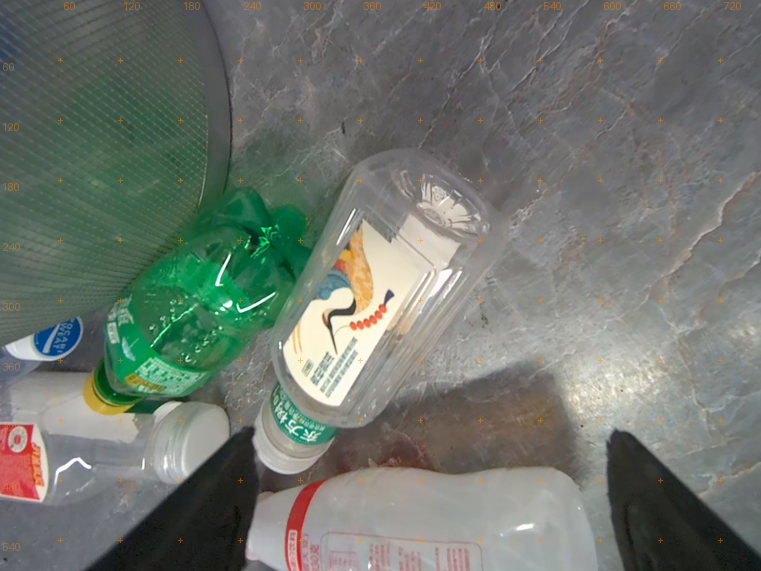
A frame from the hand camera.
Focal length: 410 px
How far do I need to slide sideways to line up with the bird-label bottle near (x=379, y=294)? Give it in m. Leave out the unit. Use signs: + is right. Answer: -0.022
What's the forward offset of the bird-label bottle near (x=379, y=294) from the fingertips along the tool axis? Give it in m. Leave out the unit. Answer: 0.055
